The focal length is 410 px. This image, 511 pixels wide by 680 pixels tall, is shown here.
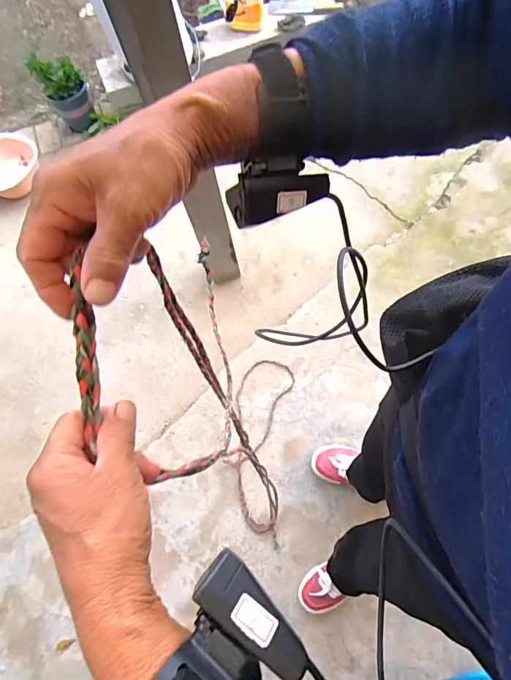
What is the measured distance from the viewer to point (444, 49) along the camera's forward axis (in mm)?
232

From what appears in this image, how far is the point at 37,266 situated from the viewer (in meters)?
0.235

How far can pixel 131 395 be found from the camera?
50.59 inches

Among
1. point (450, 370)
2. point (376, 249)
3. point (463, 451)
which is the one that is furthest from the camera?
point (376, 249)

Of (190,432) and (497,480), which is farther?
(190,432)

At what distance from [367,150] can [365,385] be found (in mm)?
1054

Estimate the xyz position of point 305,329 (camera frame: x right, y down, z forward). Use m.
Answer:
(0.159, -0.032, 1.304)

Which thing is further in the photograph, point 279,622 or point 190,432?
point 190,432

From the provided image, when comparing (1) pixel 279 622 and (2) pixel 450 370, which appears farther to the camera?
(2) pixel 450 370

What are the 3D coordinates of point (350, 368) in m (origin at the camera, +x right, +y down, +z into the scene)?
(0.297, 0.089, 1.272)

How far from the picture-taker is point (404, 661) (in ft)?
3.287

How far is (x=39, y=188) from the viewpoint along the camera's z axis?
0.725 ft

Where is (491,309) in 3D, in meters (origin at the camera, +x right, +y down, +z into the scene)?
(0.131, -0.017, 0.224)

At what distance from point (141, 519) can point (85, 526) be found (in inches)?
1.18

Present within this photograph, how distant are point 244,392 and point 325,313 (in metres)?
0.360

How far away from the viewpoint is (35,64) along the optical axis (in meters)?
1.396

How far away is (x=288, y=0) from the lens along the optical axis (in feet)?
4.897

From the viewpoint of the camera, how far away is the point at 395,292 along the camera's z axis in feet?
4.153

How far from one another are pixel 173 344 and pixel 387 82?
1176mm

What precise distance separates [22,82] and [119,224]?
6.391 feet

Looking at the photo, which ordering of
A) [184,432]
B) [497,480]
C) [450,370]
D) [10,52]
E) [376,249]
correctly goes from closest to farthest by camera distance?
[497,480], [450,370], [184,432], [376,249], [10,52]

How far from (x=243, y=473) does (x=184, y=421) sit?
0.234 meters

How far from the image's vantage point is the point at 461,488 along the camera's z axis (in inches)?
10.19
